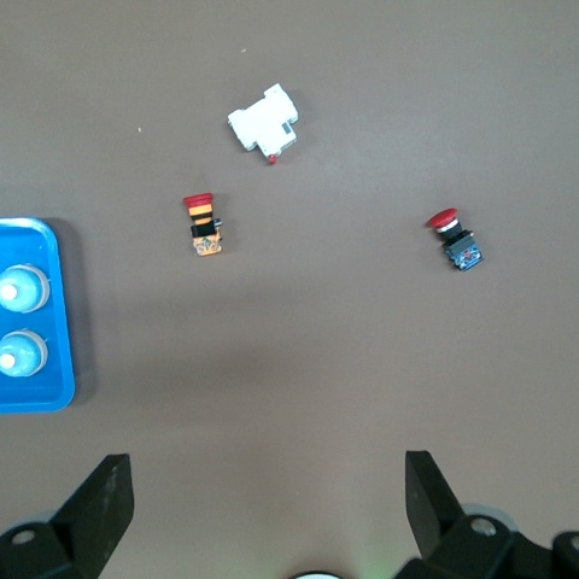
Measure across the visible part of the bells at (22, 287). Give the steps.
Physical span ≈ 6.3 cm
Edge pixels: (22, 264), (22, 313)
Span in the image = 313 - 264 = 49 px
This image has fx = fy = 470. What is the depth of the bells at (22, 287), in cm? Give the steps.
Depth = focal length · physical span / span in the image = 470 · 6.3 / 49 = 60.4 cm
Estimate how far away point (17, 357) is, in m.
0.612
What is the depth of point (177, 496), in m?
0.689
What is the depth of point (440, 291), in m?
0.634
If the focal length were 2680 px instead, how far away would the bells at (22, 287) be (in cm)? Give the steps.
Depth = focal length · physical span / span in the image = 2680 · 6.3 / 49 = 344.6 cm
